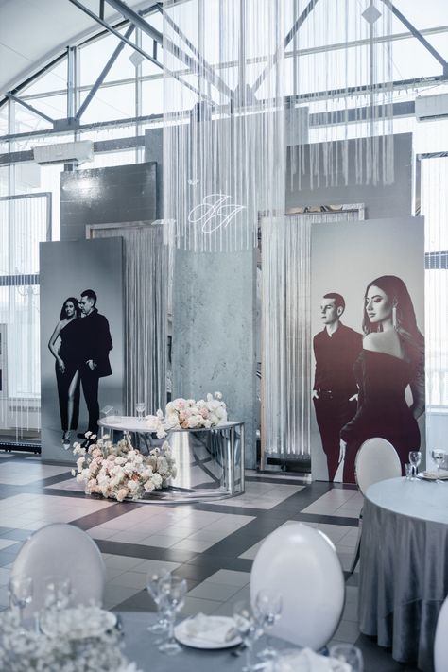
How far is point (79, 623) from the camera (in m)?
1.880
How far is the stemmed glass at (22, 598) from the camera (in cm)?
218.8
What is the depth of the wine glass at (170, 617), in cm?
218.0
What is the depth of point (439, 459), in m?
4.598
